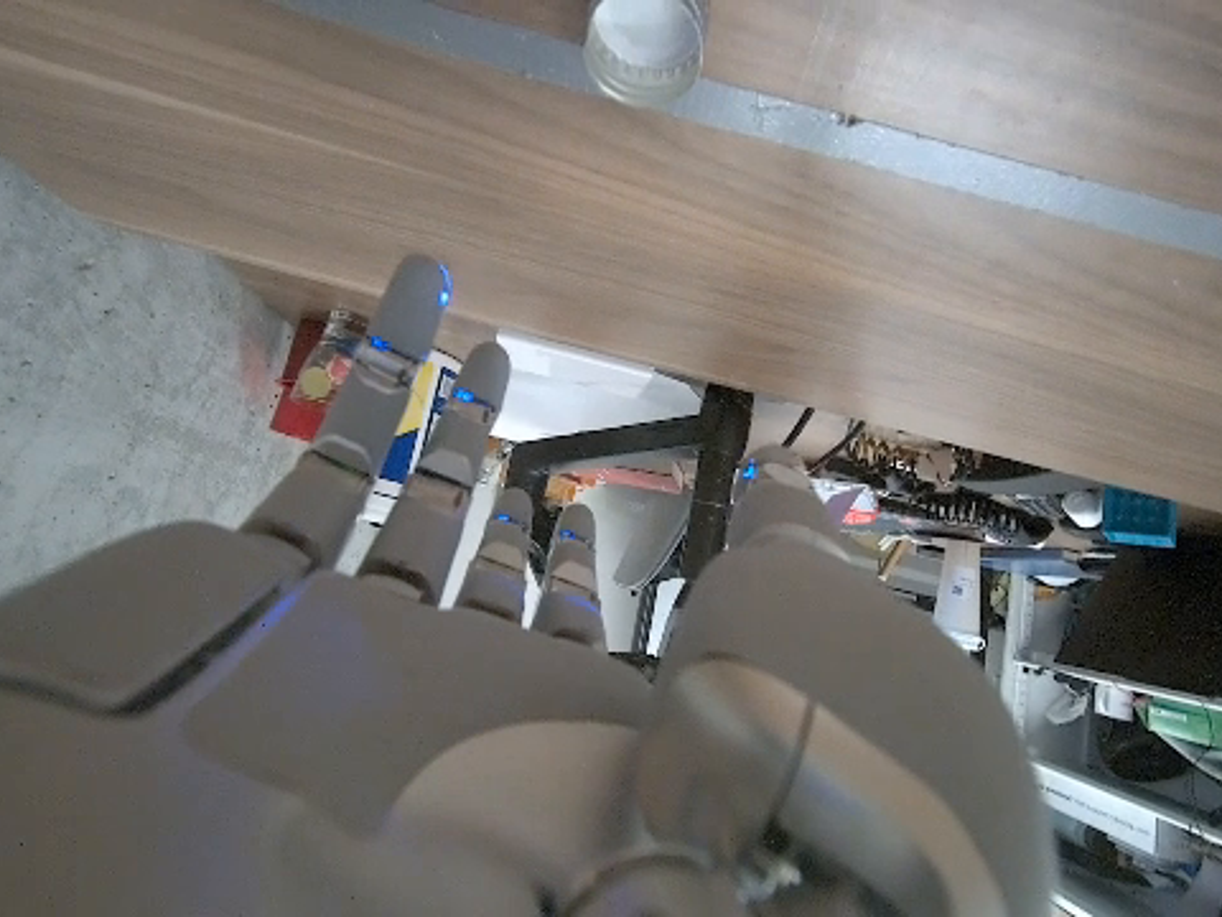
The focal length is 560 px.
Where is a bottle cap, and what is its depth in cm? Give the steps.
Pixel: (645, 42)
Edge pixels: (584, 54), (701, 54)
Size in the image = 701 − 584 = 117 px
True size ≈ 3.7 cm
Distance from the camera = focal length × true size ÷ size in the image = 560 × 3.7 ÷ 117 = 17.7 cm
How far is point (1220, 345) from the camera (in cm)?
26.8
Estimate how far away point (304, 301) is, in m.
0.652
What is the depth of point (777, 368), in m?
0.401
